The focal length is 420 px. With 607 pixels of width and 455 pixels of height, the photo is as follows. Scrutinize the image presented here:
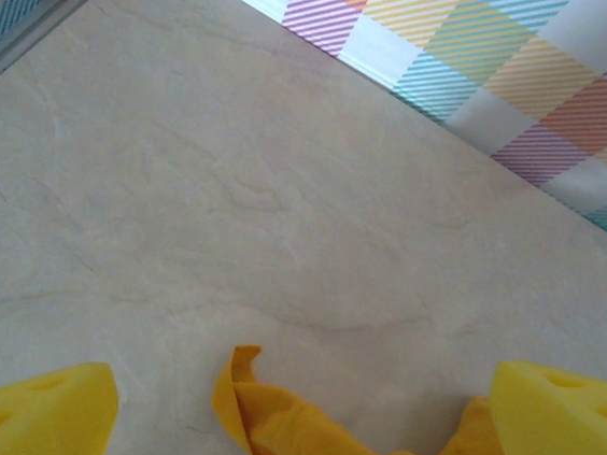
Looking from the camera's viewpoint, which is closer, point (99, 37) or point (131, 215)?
point (131, 215)

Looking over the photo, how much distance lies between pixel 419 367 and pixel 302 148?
0.279 metres

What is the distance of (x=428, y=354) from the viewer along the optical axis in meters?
0.461

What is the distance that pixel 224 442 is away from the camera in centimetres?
37.0

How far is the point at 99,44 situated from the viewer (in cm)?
47.1

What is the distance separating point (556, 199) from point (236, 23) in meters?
0.519

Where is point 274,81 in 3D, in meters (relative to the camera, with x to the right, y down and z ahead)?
(-0.036, -0.184, 0.529)

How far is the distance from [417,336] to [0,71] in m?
0.528

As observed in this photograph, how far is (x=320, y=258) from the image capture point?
0.462 m

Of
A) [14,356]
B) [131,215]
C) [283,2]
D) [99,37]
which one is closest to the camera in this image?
[14,356]

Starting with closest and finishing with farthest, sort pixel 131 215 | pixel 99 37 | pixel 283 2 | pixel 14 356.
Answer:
pixel 14 356 < pixel 131 215 < pixel 99 37 < pixel 283 2

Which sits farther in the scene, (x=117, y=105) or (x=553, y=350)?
(x=553, y=350)

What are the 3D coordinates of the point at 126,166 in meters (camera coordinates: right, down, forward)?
(-0.182, -0.063, 0.431)

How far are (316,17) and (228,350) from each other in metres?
0.417

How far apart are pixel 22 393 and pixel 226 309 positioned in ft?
1.115

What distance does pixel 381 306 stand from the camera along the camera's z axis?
0.464 metres

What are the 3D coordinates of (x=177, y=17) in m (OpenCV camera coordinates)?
(-0.157, -0.260, 0.517)

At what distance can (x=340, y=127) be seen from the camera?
535 mm

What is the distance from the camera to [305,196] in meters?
0.483

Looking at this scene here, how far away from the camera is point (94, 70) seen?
0.458 metres

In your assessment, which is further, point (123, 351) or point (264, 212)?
point (264, 212)

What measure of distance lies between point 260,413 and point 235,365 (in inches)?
2.21

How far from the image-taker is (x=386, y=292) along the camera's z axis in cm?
47.2
